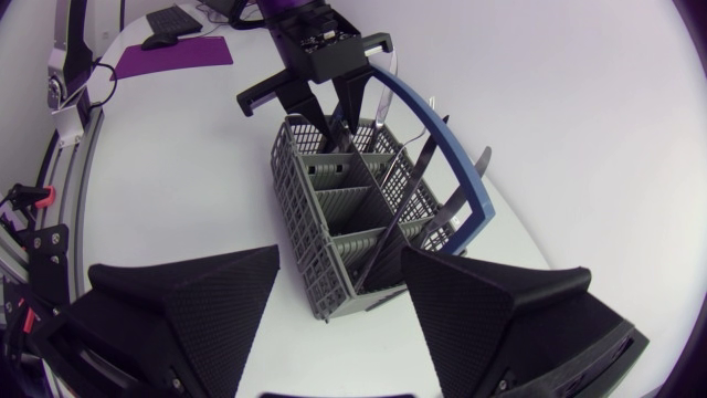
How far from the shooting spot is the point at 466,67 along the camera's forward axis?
2.059ft

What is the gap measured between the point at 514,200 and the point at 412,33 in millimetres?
645

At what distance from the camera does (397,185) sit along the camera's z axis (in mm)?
324

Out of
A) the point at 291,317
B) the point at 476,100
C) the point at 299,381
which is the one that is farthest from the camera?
the point at 476,100

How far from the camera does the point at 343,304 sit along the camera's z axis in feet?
0.61

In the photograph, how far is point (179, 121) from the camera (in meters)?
0.38

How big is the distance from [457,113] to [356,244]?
0.64m

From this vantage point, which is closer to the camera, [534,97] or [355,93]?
[355,93]

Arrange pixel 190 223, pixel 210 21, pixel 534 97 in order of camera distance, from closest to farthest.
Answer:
pixel 190 223
pixel 534 97
pixel 210 21

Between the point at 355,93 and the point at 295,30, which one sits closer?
the point at 295,30

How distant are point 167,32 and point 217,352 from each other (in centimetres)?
93.1

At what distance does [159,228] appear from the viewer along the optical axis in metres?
0.25

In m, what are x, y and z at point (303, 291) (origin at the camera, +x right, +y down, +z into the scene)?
(-0.048, 0.125, 0.278)

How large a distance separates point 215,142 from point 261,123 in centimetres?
10.1

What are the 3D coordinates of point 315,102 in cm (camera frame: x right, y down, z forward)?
(-2.6, -7.9, 22.5)

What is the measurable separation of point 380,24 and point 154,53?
2.706ft

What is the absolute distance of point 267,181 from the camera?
36.6 centimetres

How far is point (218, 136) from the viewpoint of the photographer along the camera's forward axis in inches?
15.26

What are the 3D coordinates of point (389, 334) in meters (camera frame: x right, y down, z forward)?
(0.058, 0.187, 0.274)

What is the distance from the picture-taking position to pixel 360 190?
26.3cm

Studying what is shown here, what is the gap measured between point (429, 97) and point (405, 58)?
18.0cm

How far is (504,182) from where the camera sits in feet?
2.00
